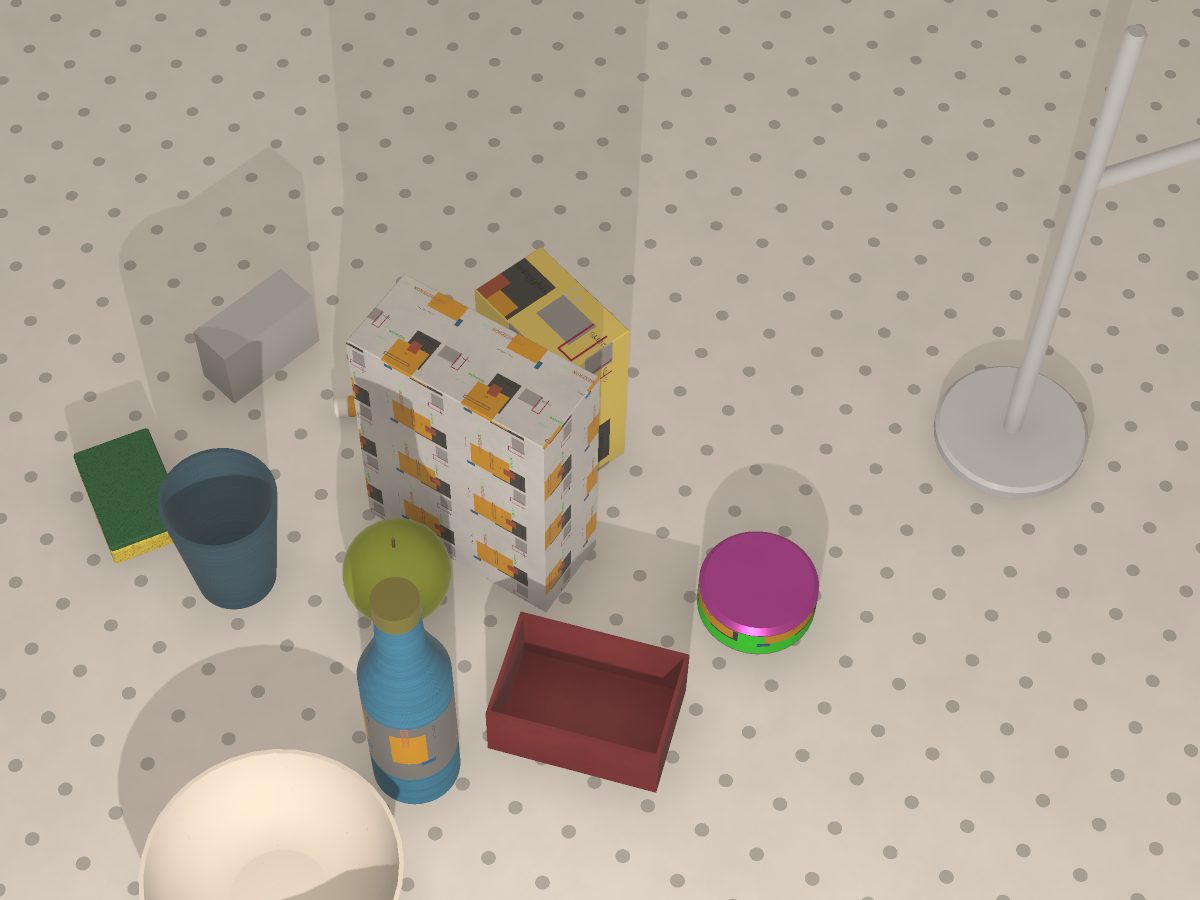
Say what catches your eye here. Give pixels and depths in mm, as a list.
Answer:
- bottle (407, 699): 1339 mm
- block (257, 335): 1603 mm

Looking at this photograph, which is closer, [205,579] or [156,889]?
[156,889]

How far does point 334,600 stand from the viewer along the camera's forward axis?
1547mm

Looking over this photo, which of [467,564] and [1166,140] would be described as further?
[1166,140]

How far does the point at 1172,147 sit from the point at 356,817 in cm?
68.5

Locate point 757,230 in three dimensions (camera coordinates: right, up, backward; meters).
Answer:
(0.127, 0.176, -1.737)

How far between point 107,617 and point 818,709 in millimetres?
507

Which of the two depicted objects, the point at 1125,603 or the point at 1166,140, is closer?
the point at 1125,603

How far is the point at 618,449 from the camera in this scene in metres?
1.607

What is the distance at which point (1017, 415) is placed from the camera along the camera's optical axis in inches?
62.85

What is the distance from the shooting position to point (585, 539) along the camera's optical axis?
1543mm

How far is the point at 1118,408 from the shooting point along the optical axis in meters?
1.648

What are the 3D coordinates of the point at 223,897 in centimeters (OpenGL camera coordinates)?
(-24.7, -29.4, -141.9)

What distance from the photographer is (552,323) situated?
149.1 centimetres

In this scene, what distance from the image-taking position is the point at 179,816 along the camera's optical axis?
1.412 meters

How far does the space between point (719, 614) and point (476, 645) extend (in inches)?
6.84

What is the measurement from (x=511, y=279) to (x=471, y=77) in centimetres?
37.0

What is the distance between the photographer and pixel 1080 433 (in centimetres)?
161.8
